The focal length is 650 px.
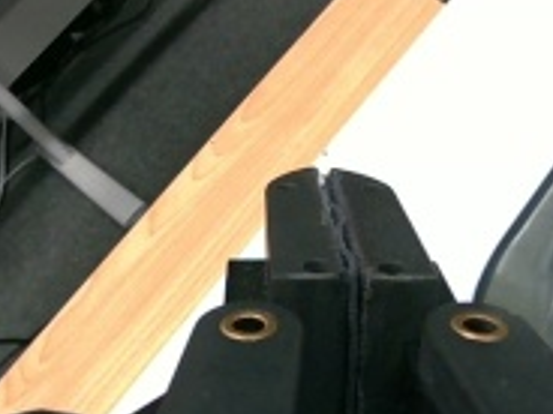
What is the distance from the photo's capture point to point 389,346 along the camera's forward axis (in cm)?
8.5

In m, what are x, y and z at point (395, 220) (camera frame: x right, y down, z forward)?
(0.018, 0.002, 0.100)

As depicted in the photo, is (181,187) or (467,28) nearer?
(467,28)

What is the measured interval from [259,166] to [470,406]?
312 mm

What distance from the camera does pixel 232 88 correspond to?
157.8 centimetres

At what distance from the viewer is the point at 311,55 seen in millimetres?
412

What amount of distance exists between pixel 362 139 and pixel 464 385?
0.857 feet

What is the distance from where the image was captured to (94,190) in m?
1.547

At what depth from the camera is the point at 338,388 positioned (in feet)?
0.288

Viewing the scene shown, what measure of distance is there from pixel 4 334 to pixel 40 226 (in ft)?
0.970

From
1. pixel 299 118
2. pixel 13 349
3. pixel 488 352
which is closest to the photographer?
pixel 488 352

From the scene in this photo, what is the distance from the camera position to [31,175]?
68.99 inches

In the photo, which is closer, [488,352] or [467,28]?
[488,352]

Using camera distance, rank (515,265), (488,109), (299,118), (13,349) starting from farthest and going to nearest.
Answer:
(13,349) → (299,118) → (488,109) → (515,265)

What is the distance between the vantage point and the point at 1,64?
1516mm

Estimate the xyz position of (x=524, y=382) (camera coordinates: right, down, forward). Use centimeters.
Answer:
(2.6, 1.8, 6.7)

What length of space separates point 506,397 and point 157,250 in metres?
0.317

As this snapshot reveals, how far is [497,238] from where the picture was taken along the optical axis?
0.259m

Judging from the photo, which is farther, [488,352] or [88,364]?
[88,364]

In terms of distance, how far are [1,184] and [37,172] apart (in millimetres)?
112

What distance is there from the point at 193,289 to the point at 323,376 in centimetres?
25.6

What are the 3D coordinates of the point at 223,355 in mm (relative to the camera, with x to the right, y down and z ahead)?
(-6, 17, 72)

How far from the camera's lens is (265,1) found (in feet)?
5.719
